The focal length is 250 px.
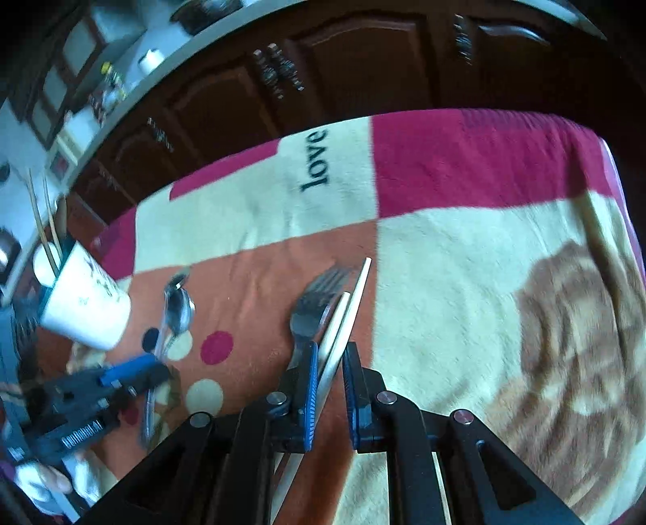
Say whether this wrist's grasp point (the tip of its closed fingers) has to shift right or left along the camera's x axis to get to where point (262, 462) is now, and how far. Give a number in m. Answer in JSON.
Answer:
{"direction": "left", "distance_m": 0.017}

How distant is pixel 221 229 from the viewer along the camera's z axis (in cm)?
22.8

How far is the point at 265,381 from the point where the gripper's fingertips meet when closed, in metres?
0.050

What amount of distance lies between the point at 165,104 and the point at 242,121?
25.1 cm

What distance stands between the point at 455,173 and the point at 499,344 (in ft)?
0.404

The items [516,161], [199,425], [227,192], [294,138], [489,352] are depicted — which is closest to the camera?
[199,425]

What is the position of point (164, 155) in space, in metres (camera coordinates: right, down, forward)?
(-0.524, -0.430, 0.606)

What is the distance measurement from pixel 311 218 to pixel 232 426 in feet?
0.532

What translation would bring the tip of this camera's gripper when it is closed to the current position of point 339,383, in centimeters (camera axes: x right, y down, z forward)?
(0.7, 1.8, 0.4)

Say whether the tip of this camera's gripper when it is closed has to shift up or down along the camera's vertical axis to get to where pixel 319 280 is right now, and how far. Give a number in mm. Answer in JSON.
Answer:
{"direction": "up", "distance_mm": 41}

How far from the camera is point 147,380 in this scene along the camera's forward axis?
0.489ft

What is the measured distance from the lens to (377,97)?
0.440 meters

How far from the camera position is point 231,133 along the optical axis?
0.556 meters

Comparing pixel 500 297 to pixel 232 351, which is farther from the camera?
pixel 232 351

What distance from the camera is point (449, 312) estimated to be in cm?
13.2

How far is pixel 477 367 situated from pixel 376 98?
22.84 inches

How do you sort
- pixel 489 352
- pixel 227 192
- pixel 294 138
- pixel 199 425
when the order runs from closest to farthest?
pixel 199 425 → pixel 489 352 → pixel 294 138 → pixel 227 192

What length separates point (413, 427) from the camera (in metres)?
0.062

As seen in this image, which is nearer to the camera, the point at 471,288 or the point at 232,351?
the point at 471,288

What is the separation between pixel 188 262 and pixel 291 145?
162 mm

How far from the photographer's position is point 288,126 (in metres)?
0.535

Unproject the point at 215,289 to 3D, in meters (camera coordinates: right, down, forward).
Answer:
(-0.097, 0.002, 0.207)

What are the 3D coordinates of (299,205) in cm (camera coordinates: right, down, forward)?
(-2.1, -6.8, 19.8)

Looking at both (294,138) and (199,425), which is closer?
(199,425)

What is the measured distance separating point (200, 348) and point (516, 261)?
242 mm

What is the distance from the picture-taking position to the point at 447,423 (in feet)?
0.217

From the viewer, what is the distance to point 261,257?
0.666 ft
